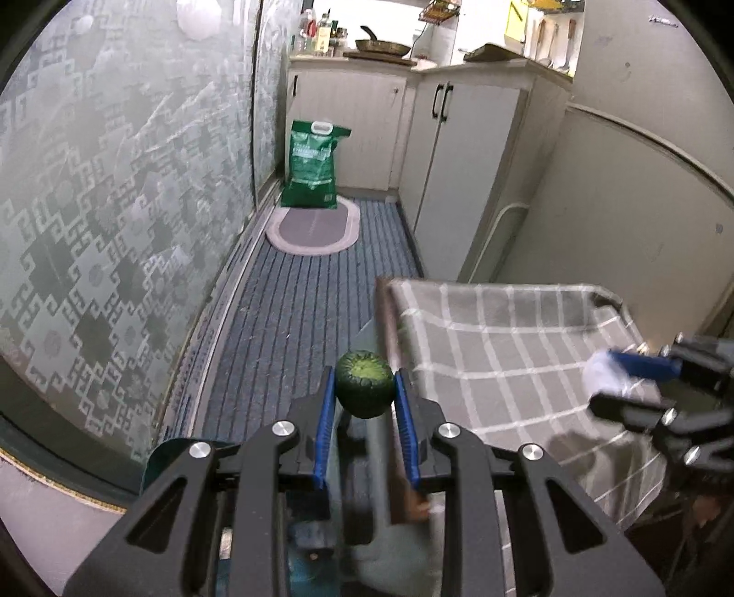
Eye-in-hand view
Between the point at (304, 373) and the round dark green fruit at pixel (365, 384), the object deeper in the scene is the point at (304, 373).
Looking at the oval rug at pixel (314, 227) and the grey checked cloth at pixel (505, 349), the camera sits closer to the grey checked cloth.
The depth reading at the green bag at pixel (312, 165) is 44.6 inches.
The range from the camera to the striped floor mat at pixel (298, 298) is 32.7 inches.
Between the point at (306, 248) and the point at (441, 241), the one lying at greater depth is the point at (306, 248).
